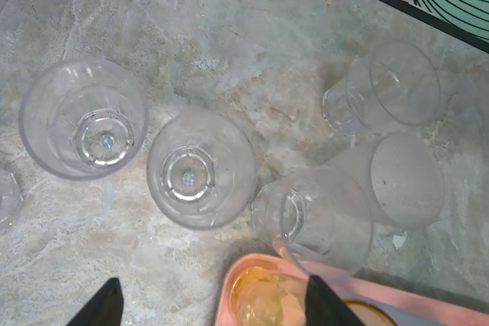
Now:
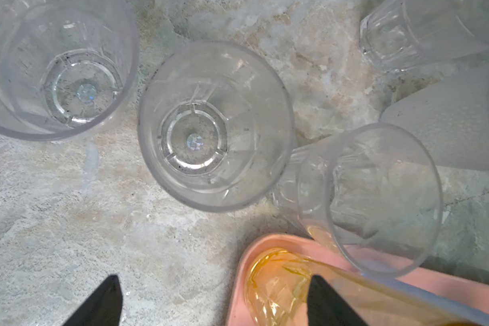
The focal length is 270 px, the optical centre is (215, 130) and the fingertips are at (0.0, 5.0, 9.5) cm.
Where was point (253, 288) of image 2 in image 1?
[236, 299]
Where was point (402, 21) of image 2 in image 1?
[347, 99]
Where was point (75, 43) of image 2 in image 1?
[100, 105]
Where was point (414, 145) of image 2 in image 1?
[356, 185]
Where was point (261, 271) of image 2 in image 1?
[242, 285]
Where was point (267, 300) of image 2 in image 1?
[248, 309]
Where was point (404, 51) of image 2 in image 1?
[350, 121]
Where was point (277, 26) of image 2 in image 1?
[255, 86]
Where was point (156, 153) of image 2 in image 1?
[158, 187]
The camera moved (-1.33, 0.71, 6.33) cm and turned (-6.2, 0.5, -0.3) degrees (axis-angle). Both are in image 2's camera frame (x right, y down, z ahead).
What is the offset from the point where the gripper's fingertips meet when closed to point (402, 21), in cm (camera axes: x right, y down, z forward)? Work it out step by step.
Match in image 1: (347, 99)
Lens distortion: small
Corrected for the turn = (347, 99) rotated by (6.2, -0.5, 0.3) degrees = (347, 70)
Parallax in x = 347 - 402 = -55 px
Pixels from centre = 347 - 215 = 132 px
Depth = (focal length · move right - pixels from centre · move ahead) / parallax = (270 · (-1.33) - 132 · 6.33) / (-55) = (-359.1 - 835.56) / (-55) = -1194.66 / (-55) = 21.7 cm
Right of the camera ≈ 15.0 cm
Down from the camera ≈ -8.3 cm
From the fingertips = (right, down, depth) - fingertips = (15.0, -8.3, 21.7) - (0.0, 5.0, 9.5) = (15.0, -13.3, 12.2) cm
Between the fingers? no
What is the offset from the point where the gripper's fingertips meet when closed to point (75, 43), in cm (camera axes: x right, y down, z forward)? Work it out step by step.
Match in image 1: (100, 105)
Lens distortion: small, but non-square pixels can throw off triangulation
Estimated depth ≈ 20.5 cm
Right of the camera ≈ -10.6 cm
Down from the camera ≈ -6.2 cm
From the fingertips = (right, down, depth) - fingertips = (-10.6, -6.2, 20.5) - (0.0, 5.0, 9.5) = (-10.6, -11.2, 11.0) cm
Between the fingers? no
